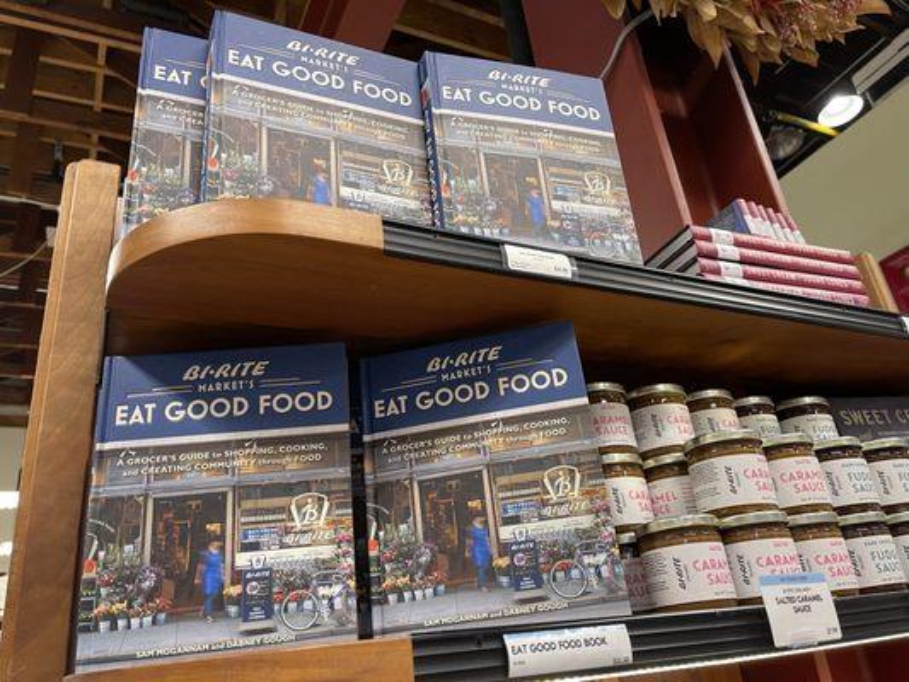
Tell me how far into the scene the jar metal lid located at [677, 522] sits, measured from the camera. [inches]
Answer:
38.6in.
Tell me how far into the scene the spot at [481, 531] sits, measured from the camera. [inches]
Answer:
37.0in.
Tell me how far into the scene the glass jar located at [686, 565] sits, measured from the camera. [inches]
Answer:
38.1in.
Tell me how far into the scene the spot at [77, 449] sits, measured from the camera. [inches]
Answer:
36.2in.
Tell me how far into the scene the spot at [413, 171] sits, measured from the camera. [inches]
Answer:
41.7in.
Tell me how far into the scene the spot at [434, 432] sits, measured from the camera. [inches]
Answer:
38.5in.
